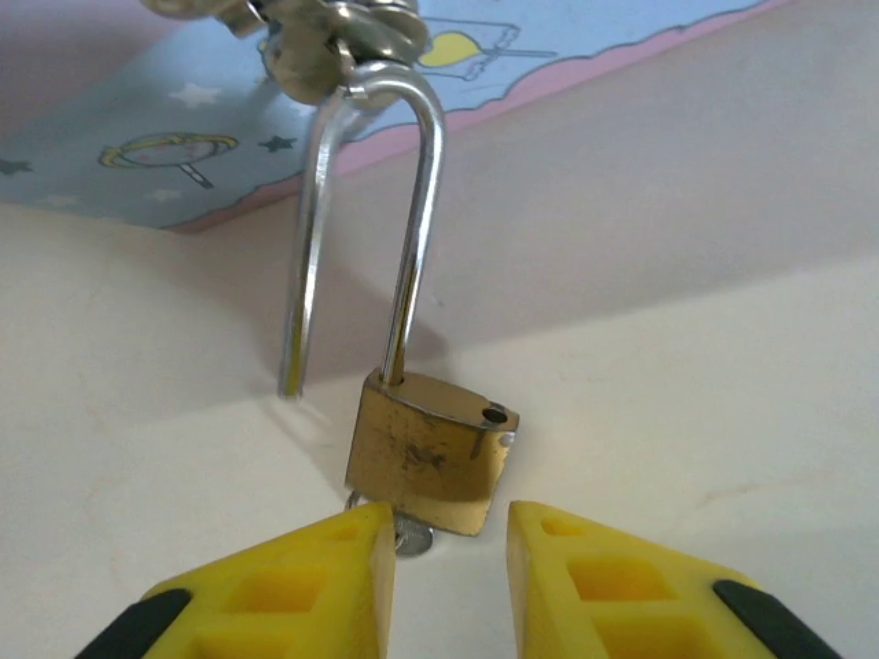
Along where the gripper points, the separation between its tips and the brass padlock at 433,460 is 1.0 centimetres.
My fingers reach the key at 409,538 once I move 0.9 centimetres left, 2.1 centimetres down and 1.6 centimetres forward.
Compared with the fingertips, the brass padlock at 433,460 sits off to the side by 0.3 centimetres left.
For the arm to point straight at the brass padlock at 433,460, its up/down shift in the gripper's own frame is 0.6 centimetres up.
